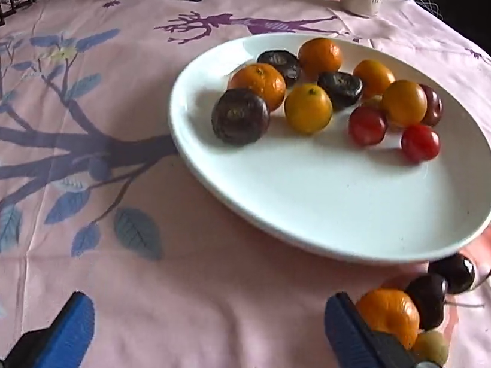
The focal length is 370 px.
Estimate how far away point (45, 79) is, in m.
0.34
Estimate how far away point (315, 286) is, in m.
0.20
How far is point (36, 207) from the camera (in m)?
0.23
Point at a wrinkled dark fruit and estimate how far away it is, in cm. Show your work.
Location: (239, 116)
Edge pixels: (224, 142), (256, 94)
Span in the image = √((256 - 224)² + (142 - 94)²) = 58 px
Real span ≈ 4.0 cm
Depth = focal length · real span / span in the image = 370 · 4.0 / 58 = 25.5 cm
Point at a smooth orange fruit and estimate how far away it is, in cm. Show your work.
Location: (262, 79)
Edge pixels: (237, 70), (284, 96)
Span in the image = √((284 - 237)² + (96 - 70)²) = 54 px
Real span ≈ 4.0 cm
Depth = focal length · real span / span in the image = 370 · 4.0 / 54 = 27.4 cm
